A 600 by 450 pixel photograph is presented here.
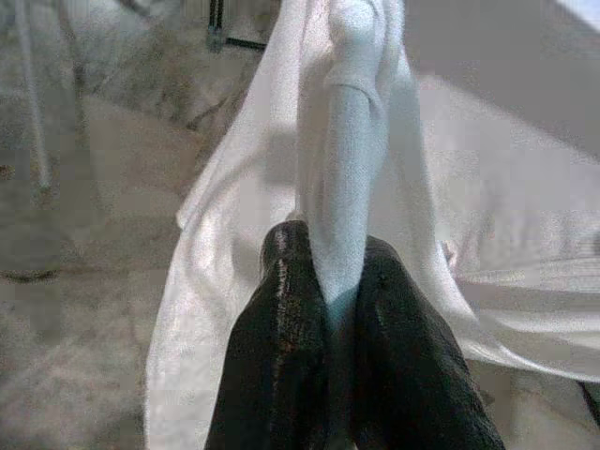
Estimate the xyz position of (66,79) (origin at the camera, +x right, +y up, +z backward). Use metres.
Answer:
(-0.575, 0.356, -0.914)

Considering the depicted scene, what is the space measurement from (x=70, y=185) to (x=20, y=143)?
14.9 cm

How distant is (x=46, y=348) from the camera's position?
624mm

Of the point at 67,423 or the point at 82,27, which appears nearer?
the point at 67,423

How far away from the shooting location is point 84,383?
61.4cm

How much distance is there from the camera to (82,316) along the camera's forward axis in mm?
666

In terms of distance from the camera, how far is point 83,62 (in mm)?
955

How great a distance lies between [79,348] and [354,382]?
28.08 inches

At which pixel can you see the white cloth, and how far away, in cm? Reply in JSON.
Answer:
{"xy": [342, 187], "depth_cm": 6.7}

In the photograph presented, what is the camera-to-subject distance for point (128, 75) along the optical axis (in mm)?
976

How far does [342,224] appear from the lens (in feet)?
0.220

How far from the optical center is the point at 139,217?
0.803 metres

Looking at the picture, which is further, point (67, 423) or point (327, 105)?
point (67, 423)

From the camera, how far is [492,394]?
2.785ft

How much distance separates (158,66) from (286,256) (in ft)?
3.674

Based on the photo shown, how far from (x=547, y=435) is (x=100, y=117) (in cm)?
125.5

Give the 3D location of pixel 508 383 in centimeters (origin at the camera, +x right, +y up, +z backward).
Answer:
(47.9, -36.8, -86.8)

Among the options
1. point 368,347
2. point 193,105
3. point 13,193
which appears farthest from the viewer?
point 193,105
